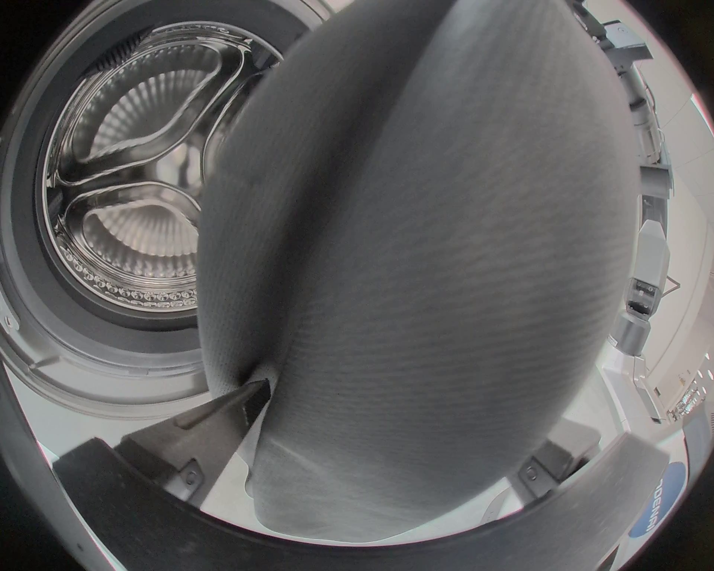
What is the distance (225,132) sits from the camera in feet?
0.822

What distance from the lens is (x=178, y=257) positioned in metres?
0.322

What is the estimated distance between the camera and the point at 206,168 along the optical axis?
0.265 metres
